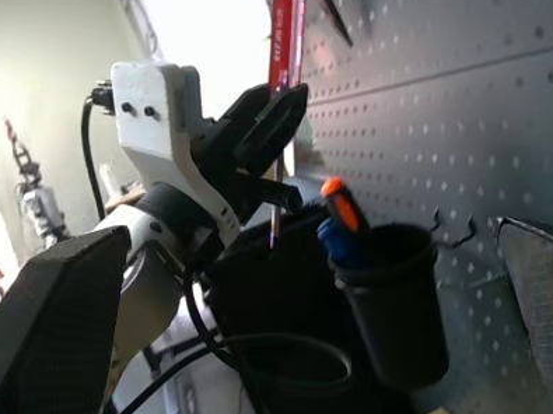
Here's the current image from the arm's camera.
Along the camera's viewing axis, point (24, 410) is 6 cm out.
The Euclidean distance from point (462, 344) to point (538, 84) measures 30 cm.
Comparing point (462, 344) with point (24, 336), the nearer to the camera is point (24, 336).
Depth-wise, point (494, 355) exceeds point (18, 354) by 41 cm.
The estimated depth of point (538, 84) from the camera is 29 cm.
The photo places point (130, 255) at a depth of 27 cm.
